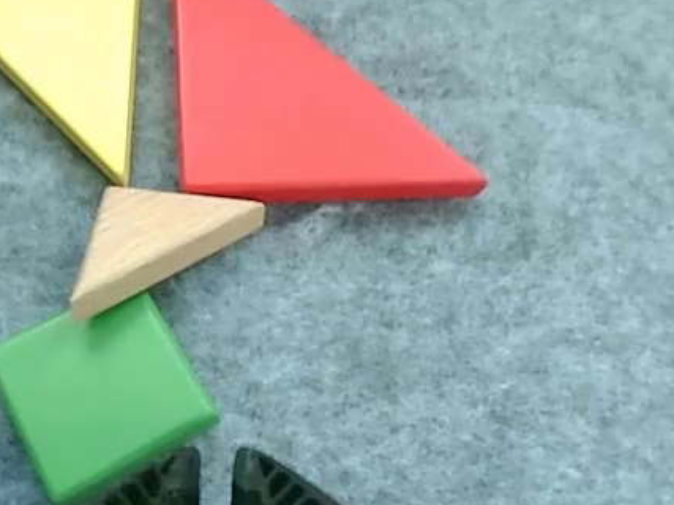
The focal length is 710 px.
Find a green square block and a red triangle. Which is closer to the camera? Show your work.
Green square block: pixel (103, 395), depth ≈ 13.9 cm
Red triangle: pixel (281, 123), depth ≈ 15.9 cm
Comparison: 13.9 < 15.9
Closer: green square block
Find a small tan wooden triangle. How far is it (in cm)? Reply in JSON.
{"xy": [149, 234], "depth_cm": 14.6}
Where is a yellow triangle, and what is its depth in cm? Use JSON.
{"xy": [54, 18], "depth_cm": 16.2}
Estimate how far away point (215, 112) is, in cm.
15.9
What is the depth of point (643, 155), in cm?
17.5
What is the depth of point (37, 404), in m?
0.137
